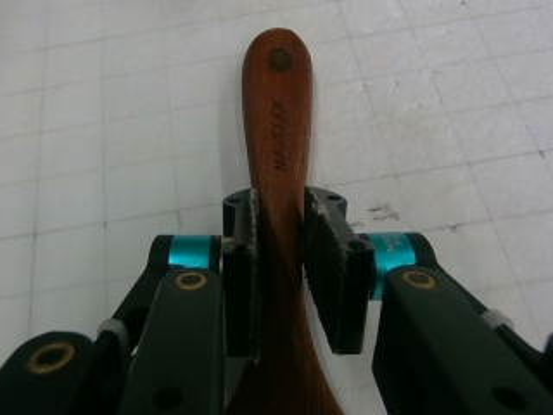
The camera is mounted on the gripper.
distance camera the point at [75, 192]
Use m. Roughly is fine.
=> 0.12 m
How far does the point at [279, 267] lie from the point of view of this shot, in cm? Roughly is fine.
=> 9 cm
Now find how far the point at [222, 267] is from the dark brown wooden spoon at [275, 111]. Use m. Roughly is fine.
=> 0.05 m
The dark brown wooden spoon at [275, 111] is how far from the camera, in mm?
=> 103 mm
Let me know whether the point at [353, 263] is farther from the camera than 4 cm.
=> yes
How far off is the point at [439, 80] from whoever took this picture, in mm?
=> 139 mm
